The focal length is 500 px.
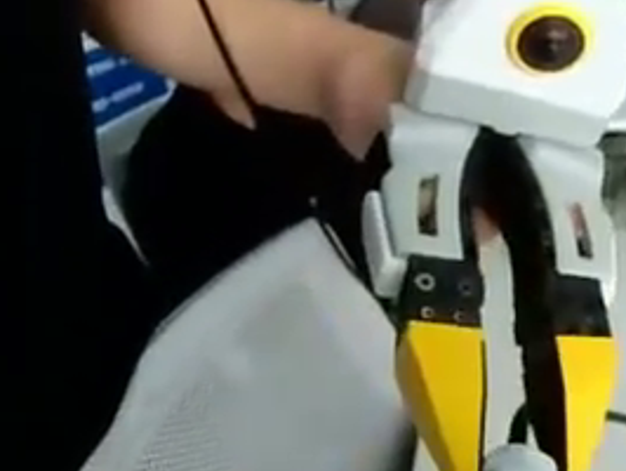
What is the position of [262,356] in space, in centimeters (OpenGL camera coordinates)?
(-3.6, -7.6, -31.9)

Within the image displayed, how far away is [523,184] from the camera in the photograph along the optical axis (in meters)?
0.16

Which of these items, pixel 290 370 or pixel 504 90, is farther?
pixel 290 370

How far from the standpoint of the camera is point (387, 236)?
0.476 ft

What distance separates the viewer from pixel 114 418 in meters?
0.23

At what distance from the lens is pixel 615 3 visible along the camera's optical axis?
121mm

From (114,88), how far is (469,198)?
5.172 ft

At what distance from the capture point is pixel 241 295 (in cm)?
32.0

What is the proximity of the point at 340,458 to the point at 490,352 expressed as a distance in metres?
0.18

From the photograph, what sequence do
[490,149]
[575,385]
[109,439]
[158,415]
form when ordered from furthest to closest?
1. [158,415]
2. [109,439]
3. [490,149]
4. [575,385]

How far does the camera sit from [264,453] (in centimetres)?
29.0

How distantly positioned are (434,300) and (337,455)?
0.766ft

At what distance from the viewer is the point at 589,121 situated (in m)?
0.15

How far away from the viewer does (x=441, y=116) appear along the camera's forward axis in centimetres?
16.4

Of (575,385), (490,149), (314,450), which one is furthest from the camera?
(314,450)

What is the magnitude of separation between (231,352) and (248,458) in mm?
65

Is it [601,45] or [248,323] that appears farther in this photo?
[248,323]

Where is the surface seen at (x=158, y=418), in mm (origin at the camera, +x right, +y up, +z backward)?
(-92, -94, -255)

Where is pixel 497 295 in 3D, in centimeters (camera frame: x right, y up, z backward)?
(18.8, -6.1, -48.0)

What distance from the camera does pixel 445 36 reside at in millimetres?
141

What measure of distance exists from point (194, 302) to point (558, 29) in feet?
0.80

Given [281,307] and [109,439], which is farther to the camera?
[281,307]
